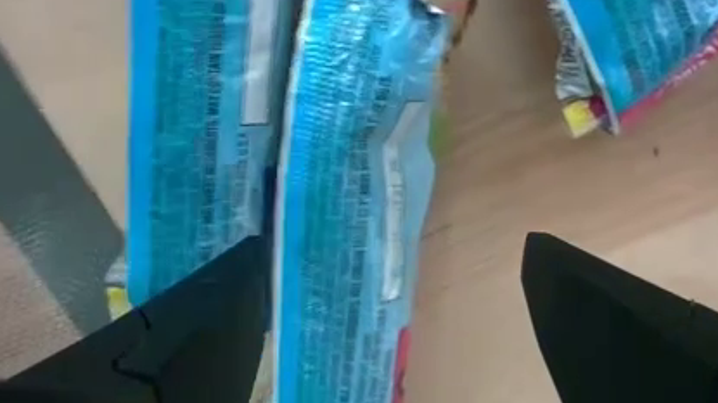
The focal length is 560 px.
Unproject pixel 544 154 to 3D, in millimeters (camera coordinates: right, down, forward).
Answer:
(43, -11, 130)

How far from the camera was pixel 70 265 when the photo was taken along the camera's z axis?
0.144 metres

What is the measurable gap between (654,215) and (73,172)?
140 mm

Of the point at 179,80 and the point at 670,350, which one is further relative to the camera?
the point at 179,80

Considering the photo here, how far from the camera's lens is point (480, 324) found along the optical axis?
0.489ft

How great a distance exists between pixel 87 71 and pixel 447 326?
0.107m

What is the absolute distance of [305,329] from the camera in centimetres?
12.6

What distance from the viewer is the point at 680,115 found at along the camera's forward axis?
0.413ft

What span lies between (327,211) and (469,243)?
0.042 meters

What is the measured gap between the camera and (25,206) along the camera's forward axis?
0.454 ft

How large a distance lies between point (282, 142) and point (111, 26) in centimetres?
4.8

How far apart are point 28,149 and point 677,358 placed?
0.136 meters

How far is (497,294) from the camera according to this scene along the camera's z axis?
14.6 centimetres

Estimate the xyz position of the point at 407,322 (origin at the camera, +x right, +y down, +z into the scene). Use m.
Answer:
(0.011, 0.027, 0.131)

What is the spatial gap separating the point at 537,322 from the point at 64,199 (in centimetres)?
11.1

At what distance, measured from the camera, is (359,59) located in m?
0.104

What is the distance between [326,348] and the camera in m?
0.128

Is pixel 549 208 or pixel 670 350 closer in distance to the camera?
pixel 670 350

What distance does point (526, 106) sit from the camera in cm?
12.6

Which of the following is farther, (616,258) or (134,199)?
(616,258)

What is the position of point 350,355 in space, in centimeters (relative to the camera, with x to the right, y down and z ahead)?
(-0.2, 3.4, 12.9)

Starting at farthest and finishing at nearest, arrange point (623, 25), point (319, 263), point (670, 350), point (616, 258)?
1. point (616, 258)
2. point (319, 263)
3. point (623, 25)
4. point (670, 350)

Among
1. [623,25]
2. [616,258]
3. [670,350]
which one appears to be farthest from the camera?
[616,258]
